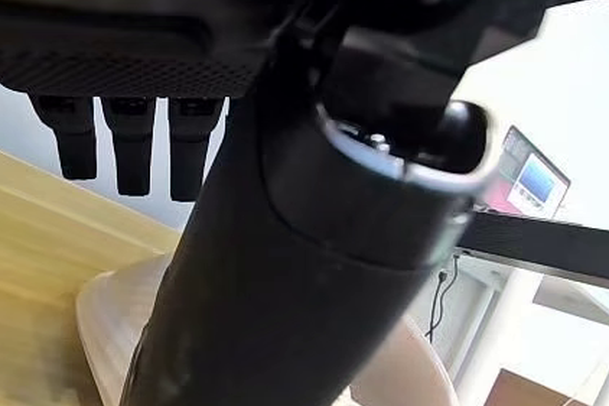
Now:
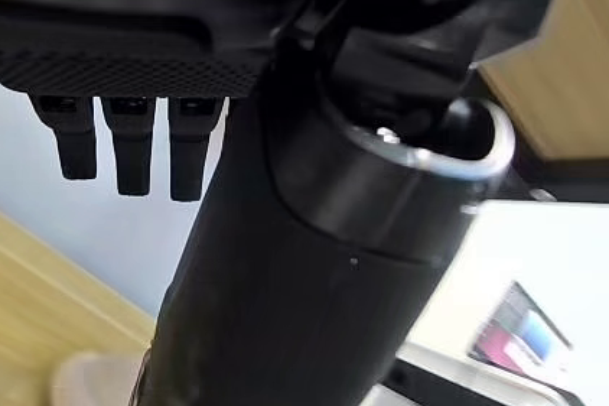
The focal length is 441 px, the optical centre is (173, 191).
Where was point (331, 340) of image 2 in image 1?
on the gripper
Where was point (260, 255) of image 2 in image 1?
on the gripper
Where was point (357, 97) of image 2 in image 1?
on the gripper
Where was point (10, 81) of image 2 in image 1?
on the gripper
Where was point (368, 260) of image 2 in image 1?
on the gripper
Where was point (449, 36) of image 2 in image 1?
on the gripper
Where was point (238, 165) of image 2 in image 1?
on the gripper
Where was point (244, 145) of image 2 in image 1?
on the gripper
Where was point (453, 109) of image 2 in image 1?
on the gripper
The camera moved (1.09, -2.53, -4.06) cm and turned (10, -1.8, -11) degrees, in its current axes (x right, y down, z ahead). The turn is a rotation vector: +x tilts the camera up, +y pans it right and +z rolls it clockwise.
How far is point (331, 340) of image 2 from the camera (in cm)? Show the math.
Match in image 1: it moves with the camera, so can't triangulate
Depth ≈ 7.0 cm
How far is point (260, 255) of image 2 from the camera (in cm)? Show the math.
Match in image 1: it moves with the camera, so can't triangulate
Depth ≈ 6.7 cm
